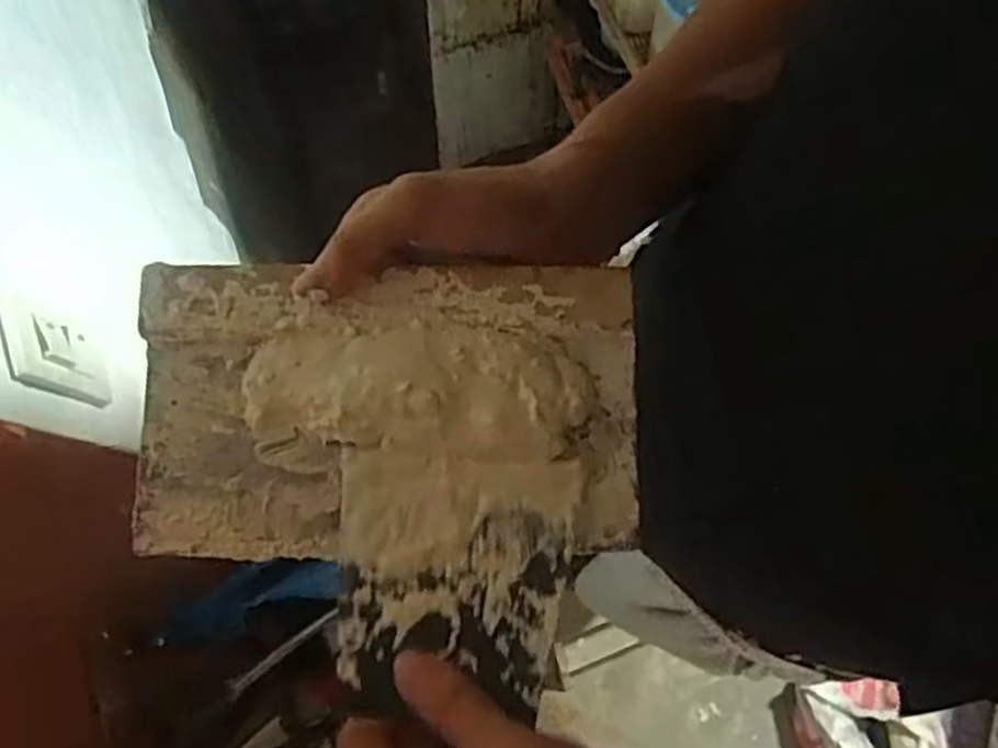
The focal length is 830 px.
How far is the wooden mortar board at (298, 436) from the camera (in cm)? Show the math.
Endpoints: (143, 410), (635, 416)
Actual span ≈ 19.6 cm
Span in the image = sqrt((635 - 143)^2 + (416 - 410)^2) = 492 px
Depth = focal length * actual span / span in the image = 830 * 19.6 / 492 = 33.1 cm
